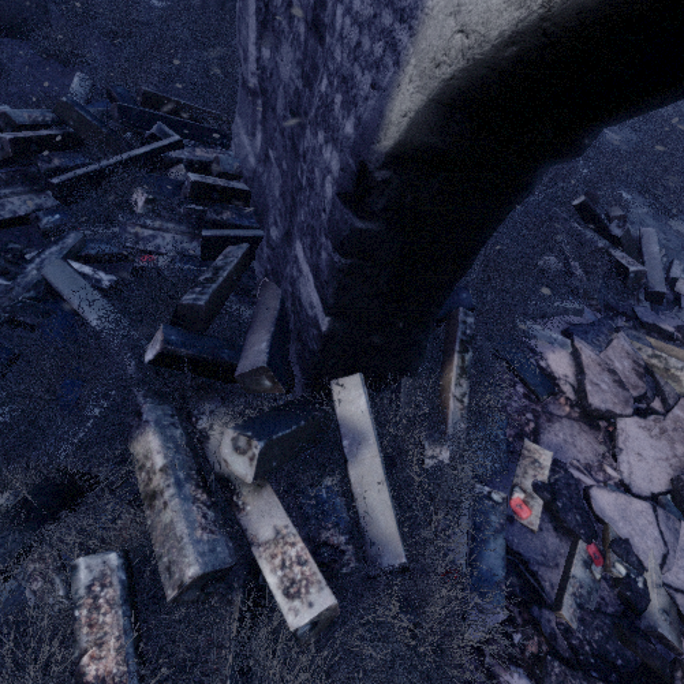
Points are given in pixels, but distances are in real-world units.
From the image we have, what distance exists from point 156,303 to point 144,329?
26 cm

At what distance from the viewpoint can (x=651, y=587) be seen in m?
2.85

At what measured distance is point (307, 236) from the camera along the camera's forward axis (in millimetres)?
2547

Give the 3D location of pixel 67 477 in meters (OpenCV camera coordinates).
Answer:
(-1.42, 0.69, 2.34)

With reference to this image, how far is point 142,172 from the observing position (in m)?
3.80

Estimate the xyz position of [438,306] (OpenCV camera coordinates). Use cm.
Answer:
(59, -22, 263)

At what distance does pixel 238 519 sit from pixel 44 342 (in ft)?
5.44

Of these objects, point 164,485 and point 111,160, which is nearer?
point 164,485

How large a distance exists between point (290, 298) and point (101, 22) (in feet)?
21.6

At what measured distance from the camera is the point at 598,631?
2593 mm

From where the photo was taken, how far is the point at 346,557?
2.27 metres

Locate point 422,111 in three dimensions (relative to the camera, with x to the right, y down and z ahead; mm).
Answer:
(270, -775, 1416)

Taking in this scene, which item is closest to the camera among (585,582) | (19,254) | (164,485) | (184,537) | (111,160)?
(184,537)

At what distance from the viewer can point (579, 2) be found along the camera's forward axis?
34.6 inches

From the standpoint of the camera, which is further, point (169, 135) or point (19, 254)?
point (169, 135)

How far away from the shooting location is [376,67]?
158cm

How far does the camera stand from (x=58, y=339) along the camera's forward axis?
9.68 ft

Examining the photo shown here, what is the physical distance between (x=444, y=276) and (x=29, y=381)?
257cm

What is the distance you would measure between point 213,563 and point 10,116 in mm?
4166

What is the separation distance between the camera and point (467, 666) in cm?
223

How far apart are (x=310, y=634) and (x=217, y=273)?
2.24 meters

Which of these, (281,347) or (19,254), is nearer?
(281,347)

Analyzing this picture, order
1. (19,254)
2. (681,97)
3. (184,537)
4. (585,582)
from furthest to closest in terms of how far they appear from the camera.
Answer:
(19,254) → (585,582) → (184,537) → (681,97)
